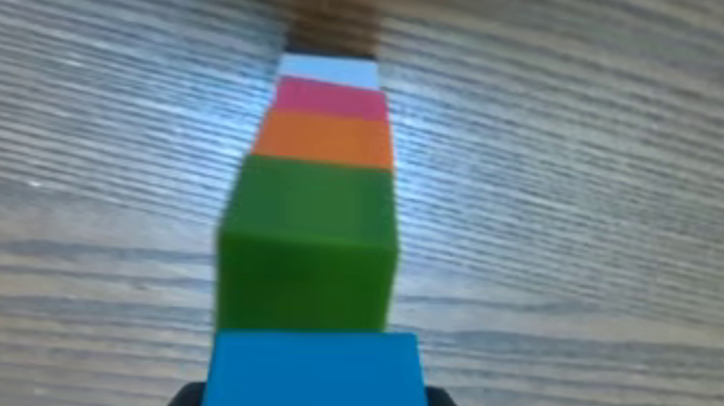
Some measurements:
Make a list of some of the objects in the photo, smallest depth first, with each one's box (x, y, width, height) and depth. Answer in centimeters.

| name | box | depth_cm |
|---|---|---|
| green block | [216, 155, 182, 175] | 10.0 |
| orange block | [253, 108, 140, 63] | 12.9 |
| pink block | [272, 76, 117, 45] | 15.2 |
| light blue block | [279, 54, 101, 37] | 17.8 |

